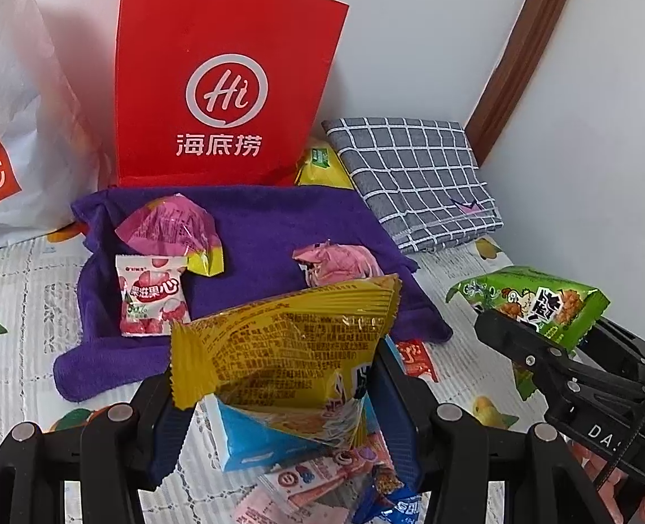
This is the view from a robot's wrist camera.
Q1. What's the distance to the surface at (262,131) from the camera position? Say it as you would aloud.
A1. Three hundred sixty-five millimetres.

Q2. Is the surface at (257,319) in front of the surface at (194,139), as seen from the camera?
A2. Yes.

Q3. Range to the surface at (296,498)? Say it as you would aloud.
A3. One hundred ninety-four millimetres.

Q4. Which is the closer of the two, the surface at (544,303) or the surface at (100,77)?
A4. The surface at (544,303).

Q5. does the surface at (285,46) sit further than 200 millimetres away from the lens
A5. Yes.

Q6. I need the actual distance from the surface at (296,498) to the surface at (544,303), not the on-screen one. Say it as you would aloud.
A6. One hundred ninety-two millimetres.

